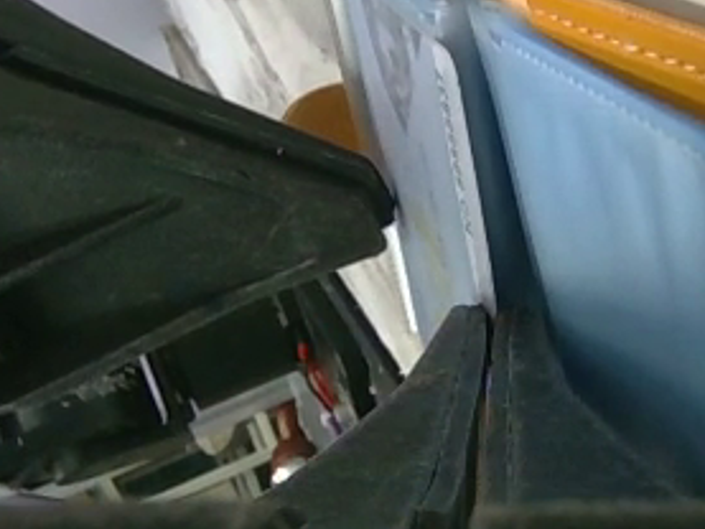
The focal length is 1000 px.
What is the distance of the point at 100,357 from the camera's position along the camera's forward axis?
193mm

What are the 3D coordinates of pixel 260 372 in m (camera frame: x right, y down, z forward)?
(-0.040, 0.049, 0.482)

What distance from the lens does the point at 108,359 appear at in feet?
0.64

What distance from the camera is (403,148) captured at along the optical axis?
16.5 cm

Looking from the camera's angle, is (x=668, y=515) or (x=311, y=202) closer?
(x=668, y=515)

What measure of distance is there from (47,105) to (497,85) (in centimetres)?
8.3

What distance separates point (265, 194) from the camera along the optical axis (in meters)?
0.18

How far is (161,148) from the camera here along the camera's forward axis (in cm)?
17.4

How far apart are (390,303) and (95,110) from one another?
0.14 m

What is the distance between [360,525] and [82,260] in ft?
0.41

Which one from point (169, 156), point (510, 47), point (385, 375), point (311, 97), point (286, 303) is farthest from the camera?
point (286, 303)

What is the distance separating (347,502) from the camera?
0.264 ft

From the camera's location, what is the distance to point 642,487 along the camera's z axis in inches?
3.12

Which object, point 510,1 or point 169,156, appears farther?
point 169,156

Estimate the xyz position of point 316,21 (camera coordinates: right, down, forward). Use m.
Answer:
(-0.008, -0.060, 0.247)

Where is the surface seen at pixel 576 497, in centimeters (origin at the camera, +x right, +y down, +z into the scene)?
(1.8, 1.8, 7.8)

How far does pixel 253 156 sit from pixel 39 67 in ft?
0.12

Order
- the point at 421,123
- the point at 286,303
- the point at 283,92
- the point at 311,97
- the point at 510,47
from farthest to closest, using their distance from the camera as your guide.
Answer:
the point at 286,303, the point at 283,92, the point at 311,97, the point at 421,123, the point at 510,47

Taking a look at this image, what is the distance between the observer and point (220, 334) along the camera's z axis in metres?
0.47

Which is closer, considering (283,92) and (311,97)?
(311,97)

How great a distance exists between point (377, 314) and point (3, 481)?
8.00 inches

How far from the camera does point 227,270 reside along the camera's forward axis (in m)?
0.19

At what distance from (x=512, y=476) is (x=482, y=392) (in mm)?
24
